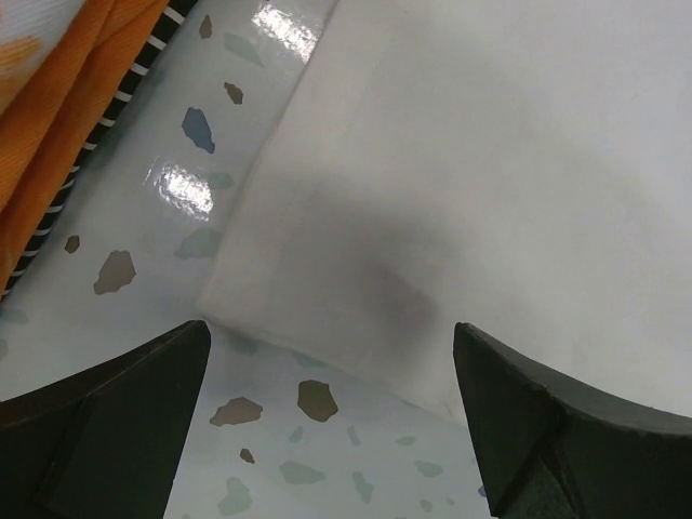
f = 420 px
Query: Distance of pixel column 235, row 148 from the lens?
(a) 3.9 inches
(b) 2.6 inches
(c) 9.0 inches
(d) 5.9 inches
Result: d
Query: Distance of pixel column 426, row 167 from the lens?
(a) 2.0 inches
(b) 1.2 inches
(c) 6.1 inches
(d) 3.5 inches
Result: c
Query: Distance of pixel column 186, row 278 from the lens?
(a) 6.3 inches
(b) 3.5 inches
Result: a
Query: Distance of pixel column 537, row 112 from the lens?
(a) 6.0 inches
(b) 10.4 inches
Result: a
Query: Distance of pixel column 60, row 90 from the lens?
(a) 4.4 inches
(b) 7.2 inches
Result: a
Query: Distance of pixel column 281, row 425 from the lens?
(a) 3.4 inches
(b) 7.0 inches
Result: b
